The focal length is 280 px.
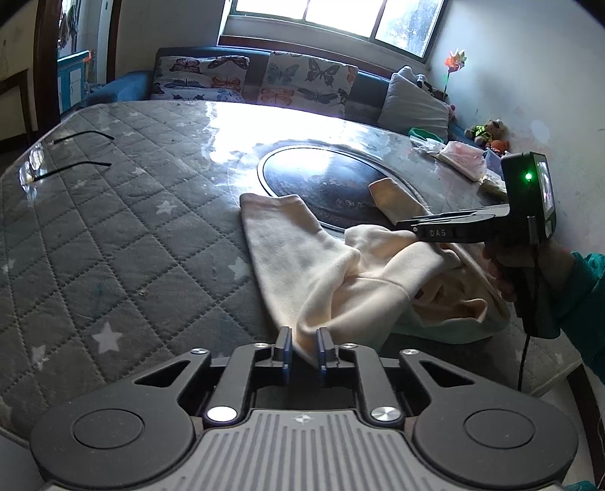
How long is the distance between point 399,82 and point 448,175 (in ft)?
5.427

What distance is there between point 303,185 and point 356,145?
9.46 inches

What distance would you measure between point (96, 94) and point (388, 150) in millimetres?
1395

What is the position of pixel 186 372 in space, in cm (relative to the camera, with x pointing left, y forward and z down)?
(3.7, 7.9, 3.4)

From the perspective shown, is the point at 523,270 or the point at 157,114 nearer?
the point at 523,270

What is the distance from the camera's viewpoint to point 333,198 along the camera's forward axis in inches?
14.32

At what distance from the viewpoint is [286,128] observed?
0.512m

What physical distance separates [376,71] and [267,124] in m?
2.237

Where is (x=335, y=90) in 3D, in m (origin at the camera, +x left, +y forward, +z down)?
(-0.210, 1.648, -1.194)

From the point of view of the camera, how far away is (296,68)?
1.522 metres

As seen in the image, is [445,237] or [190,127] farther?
[190,127]

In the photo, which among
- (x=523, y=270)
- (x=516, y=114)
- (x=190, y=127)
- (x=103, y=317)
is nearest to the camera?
(x=103, y=317)

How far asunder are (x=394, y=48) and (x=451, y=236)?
304.0 cm

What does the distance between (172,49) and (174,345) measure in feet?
6.704

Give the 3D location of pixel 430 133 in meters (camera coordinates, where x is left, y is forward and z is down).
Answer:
(-0.920, 1.752, -0.962)

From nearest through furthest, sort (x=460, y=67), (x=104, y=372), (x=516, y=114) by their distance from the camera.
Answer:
(x=104, y=372) → (x=516, y=114) → (x=460, y=67)

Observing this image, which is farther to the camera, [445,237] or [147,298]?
[445,237]

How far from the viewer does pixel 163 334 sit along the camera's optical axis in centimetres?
18.2

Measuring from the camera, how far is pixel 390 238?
0.918 feet

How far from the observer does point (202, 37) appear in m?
1.378

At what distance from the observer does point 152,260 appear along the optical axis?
224mm

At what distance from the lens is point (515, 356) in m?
0.245

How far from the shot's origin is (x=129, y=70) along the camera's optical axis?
135.5 centimetres
